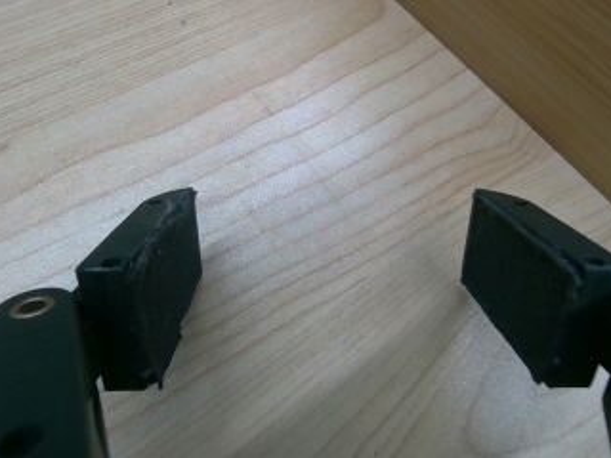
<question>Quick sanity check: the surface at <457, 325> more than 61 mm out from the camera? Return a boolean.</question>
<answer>True</answer>
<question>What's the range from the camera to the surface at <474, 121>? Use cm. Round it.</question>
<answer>Roughly 13 cm.</answer>
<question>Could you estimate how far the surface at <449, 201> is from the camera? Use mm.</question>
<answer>Close to 116 mm.</answer>
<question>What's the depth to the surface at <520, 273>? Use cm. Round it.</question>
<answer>It's roughly 8 cm from the lens.</answer>
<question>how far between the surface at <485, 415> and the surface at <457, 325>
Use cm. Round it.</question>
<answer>Around 2 cm.</answer>
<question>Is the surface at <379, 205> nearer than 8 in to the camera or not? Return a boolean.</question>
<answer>True</answer>
